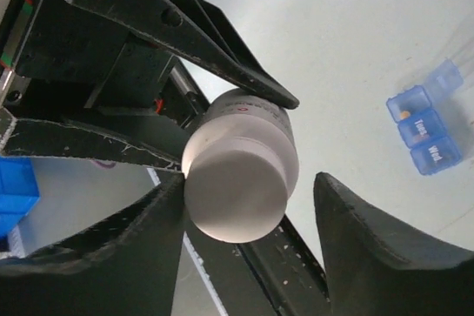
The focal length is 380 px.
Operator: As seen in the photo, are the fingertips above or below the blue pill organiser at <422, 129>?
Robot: below
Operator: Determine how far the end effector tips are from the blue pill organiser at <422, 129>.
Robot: approx. 26.8 centimetres
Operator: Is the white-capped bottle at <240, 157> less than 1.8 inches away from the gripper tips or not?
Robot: yes
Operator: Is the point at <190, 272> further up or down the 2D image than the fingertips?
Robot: down
